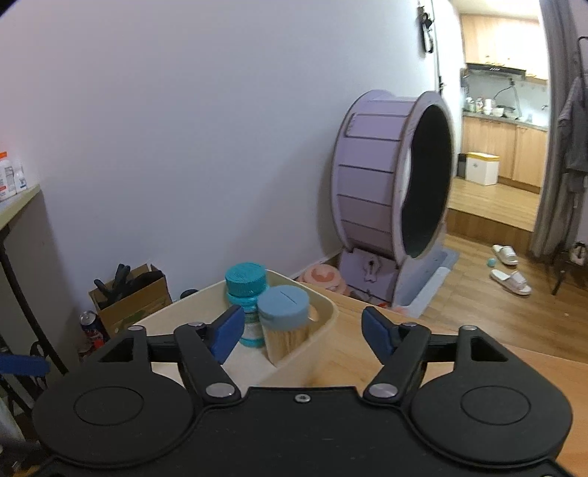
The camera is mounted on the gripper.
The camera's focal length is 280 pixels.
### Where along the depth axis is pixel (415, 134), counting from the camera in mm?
1346 mm

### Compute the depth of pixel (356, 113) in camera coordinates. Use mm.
987 mm

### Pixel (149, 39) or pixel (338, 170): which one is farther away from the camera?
pixel (338, 170)

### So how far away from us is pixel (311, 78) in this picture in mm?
964 mm

